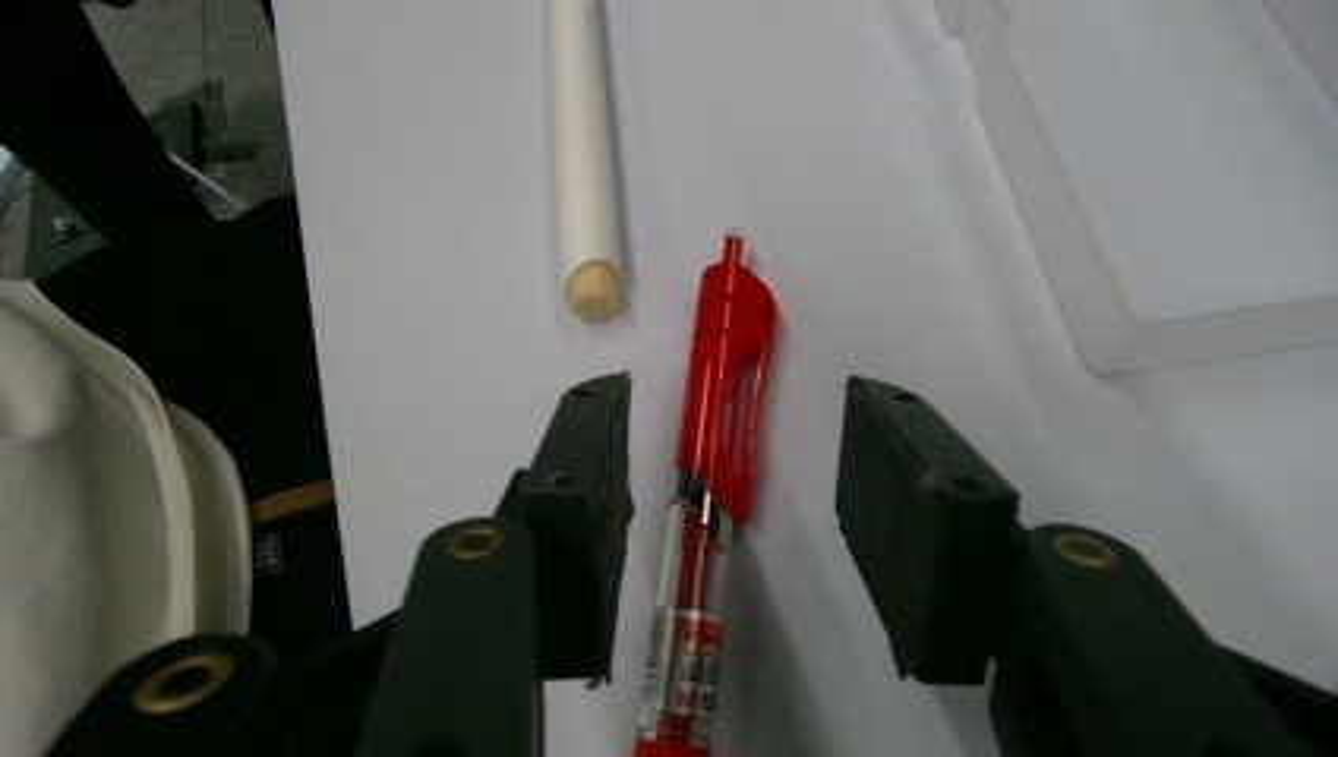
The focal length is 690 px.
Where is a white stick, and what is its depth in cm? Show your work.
Pixel: (582, 156)
Opposite edges: (552, 162), (615, 159)
Span in the image = sqrt((615 - 552)^2 + (162 - 159)^2) = 63 px
Real span ≈ 1.4 cm
Distance from the camera = focal length * real span / span in the image = 690 * 1.4 / 63 = 15.3 cm
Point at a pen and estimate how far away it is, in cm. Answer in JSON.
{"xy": [714, 474], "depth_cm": 12.4}
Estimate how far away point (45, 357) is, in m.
0.25
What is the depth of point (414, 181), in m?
0.18
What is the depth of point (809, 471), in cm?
12.9
